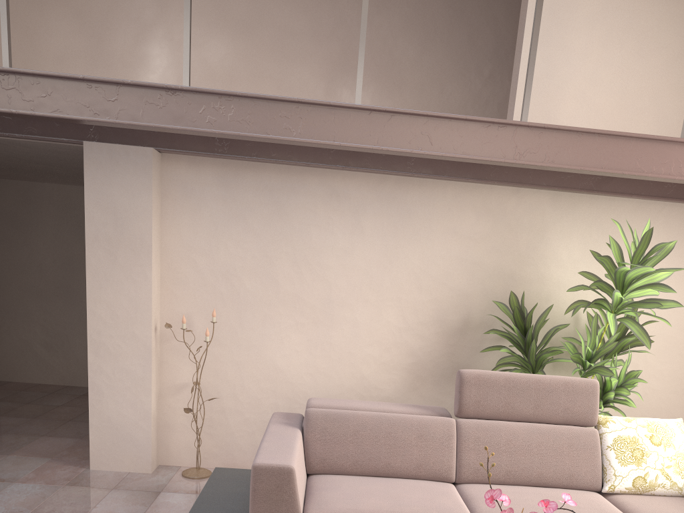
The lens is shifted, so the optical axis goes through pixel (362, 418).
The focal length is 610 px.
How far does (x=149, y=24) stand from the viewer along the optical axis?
5177 millimetres

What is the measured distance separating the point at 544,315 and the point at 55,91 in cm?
294

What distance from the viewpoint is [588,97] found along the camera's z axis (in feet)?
12.7

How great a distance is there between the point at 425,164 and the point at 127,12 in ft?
10.8

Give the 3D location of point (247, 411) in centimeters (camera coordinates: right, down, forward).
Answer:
(-79, -4, 415)

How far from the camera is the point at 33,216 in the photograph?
6.03 meters

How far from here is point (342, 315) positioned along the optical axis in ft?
13.2

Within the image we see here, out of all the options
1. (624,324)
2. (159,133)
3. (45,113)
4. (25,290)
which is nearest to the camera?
(45,113)

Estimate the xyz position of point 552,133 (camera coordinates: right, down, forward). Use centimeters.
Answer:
(100, -149, 317)

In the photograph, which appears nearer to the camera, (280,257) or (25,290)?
(280,257)

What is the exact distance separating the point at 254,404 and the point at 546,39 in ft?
9.78

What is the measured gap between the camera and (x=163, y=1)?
5.14 m

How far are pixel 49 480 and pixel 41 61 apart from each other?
383cm

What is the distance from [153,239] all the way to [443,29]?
135 inches

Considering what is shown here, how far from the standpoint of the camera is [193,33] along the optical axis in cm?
521

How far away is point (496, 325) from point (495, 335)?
7 cm

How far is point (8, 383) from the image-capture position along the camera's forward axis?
629 cm

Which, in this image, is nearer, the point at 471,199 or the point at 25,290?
the point at 471,199

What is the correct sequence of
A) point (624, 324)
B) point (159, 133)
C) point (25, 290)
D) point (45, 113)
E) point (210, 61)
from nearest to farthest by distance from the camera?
point (45, 113), point (624, 324), point (159, 133), point (210, 61), point (25, 290)

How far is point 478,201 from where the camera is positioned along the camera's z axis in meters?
3.90

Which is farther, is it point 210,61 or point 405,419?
point 210,61

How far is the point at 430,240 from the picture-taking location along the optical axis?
395cm

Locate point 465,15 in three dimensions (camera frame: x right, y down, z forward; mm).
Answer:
(902, -3512, 5281)
